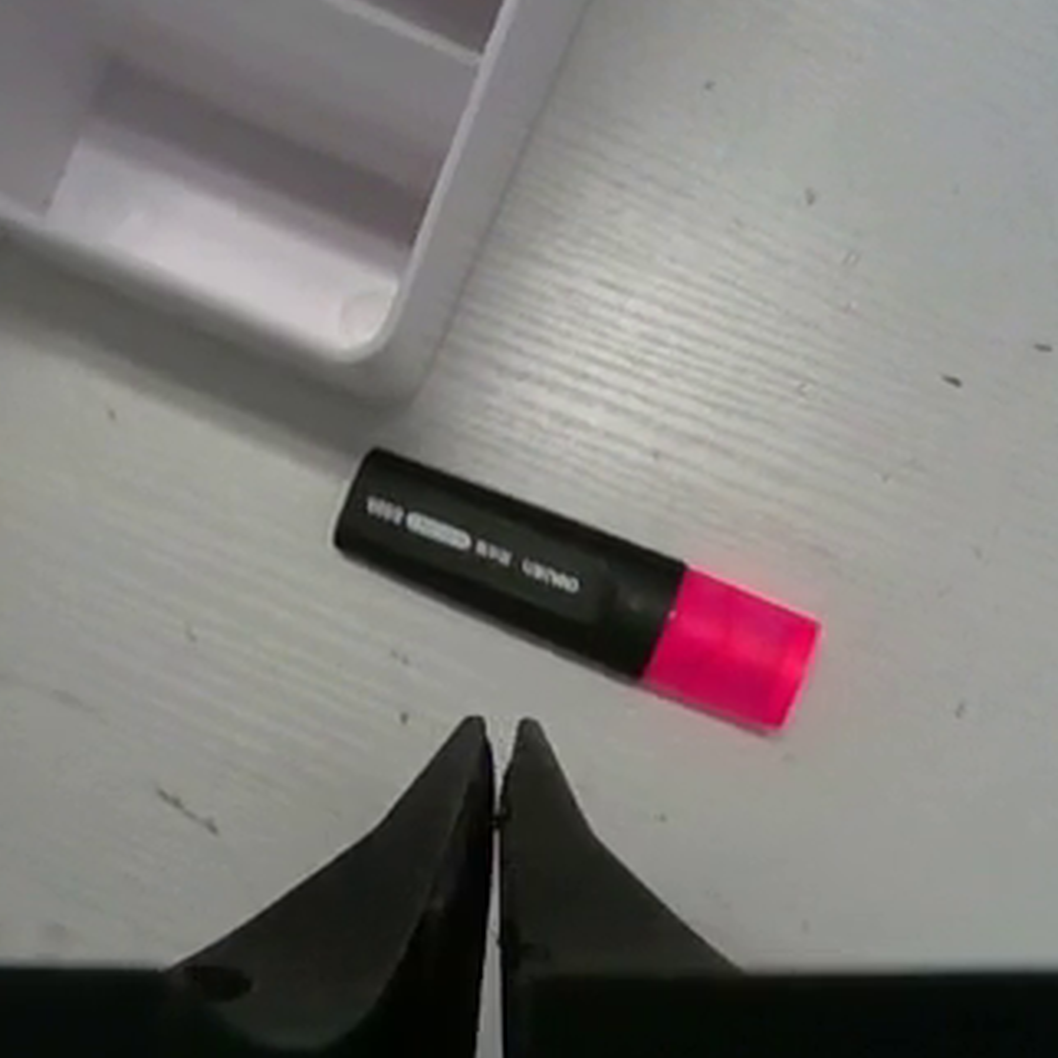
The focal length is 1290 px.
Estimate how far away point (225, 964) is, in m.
0.08
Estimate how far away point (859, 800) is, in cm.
29.0
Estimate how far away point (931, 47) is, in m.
0.29
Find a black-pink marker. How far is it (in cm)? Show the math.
Position in the image: (629, 609)
Endpoints: (349, 495), (802, 681)
Size in pixels = sqrt((802 - 349)^2 + (681 - 495)^2) = 490 px
True size ≈ 10.5 cm
Depth = focal length * true size / size in pixels = 1290 * 10.5 / 490 = 27.6 cm
